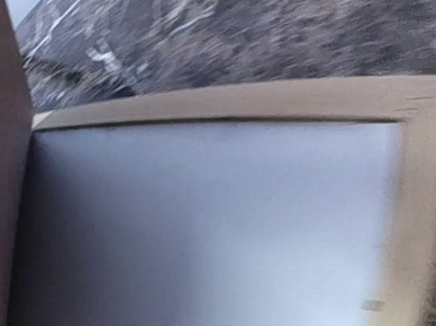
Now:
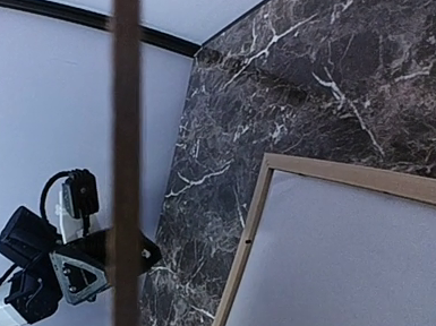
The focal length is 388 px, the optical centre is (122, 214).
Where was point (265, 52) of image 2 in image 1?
[48, 39]
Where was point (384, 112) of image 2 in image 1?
[162, 72]
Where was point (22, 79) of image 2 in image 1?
out of view
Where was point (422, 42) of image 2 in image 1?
out of view
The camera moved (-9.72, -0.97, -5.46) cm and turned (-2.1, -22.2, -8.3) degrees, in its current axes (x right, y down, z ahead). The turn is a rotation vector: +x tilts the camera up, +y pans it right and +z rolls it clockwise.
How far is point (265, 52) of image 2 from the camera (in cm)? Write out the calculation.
Match in image 1: (48, 39)
Lens distortion: too large to triangulate
Estimated depth ≈ 53.7 cm
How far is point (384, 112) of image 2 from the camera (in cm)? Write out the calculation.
Match in image 1: (162, 72)
Lens distortion: too large to triangulate
Estimated depth ≈ 29.9 cm
